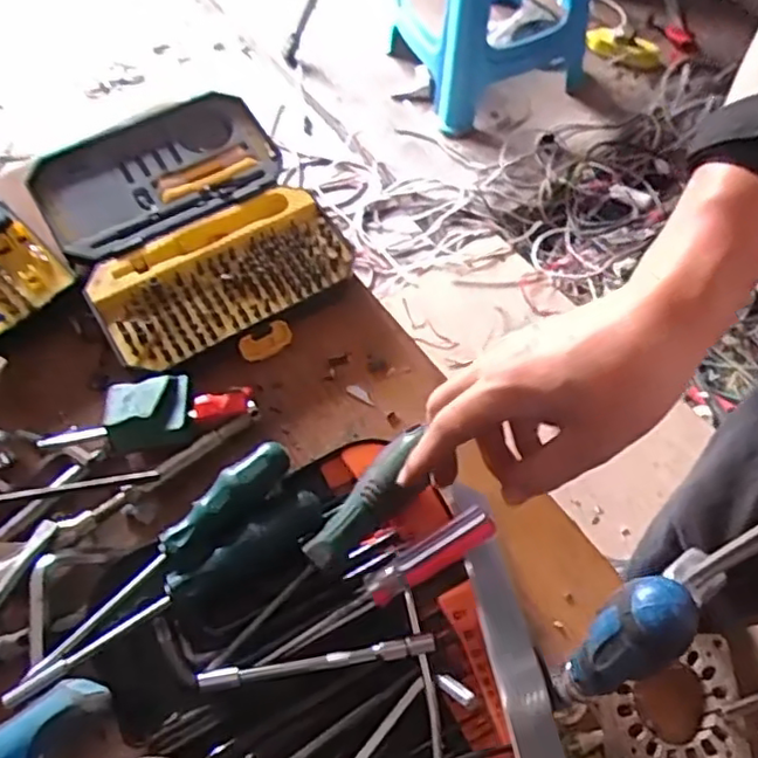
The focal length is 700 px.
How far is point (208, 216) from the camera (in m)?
0.524
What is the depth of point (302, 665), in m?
0.382
